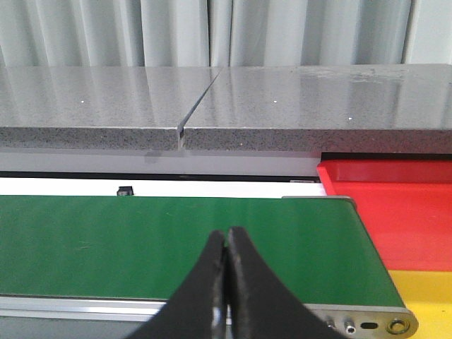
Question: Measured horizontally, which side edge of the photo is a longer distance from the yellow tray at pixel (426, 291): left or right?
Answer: left

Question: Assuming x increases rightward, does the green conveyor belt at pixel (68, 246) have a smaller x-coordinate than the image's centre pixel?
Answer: yes

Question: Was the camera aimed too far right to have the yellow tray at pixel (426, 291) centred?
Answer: no

